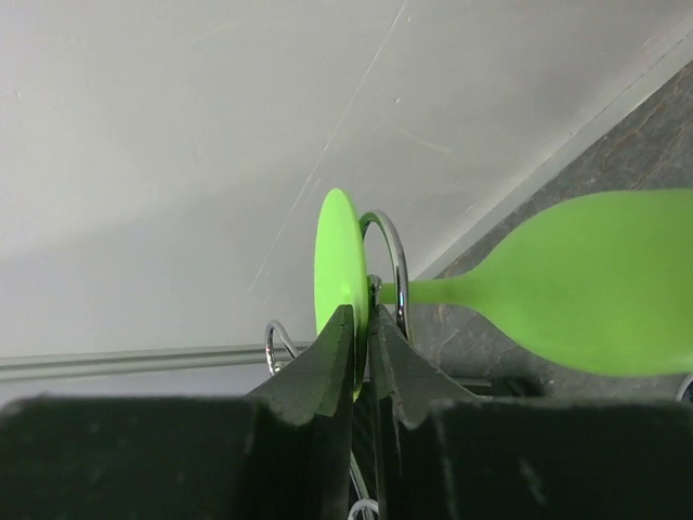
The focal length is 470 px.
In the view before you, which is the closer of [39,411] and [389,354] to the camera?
[39,411]

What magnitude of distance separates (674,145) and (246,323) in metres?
0.62

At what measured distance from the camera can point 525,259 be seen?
153 millimetres

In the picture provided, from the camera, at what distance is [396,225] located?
0.58 metres

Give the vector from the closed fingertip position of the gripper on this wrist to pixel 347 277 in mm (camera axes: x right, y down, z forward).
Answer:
(-5, -12, 0)

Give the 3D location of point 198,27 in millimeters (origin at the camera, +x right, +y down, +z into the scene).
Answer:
(-96, -152, 309)

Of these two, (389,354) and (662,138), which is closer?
(389,354)

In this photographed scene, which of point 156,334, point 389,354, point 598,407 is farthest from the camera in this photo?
point 156,334

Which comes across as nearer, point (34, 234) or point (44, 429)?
point (44, 429)

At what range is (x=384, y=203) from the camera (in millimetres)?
531

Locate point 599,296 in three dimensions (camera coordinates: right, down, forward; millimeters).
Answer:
(78, 11, 141)

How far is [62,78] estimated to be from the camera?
32.5cm

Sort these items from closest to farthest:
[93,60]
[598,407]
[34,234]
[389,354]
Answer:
[598,407] < [389,354] < [93,60] < [34,234]

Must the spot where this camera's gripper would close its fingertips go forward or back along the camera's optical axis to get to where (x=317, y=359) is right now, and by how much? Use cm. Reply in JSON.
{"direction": "back", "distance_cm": 5.1}

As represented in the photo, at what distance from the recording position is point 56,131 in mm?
363

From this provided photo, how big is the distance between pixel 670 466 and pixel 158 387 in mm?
854

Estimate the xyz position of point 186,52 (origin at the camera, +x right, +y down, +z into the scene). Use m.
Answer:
(-0.109, -0.142, 0.324)

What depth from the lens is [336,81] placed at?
0.37m

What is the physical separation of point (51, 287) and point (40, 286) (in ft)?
0.04

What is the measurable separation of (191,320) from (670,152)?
635mm

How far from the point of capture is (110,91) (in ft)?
1.12

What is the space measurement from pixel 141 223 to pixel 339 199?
38.6 centimetres

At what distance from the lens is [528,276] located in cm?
15.1

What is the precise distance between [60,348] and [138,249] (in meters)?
0.31

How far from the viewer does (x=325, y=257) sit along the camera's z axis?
0.577ft

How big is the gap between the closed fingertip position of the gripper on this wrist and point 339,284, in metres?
0.01

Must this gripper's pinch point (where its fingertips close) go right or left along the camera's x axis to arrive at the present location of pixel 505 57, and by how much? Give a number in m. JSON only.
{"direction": "right", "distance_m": 0.125}
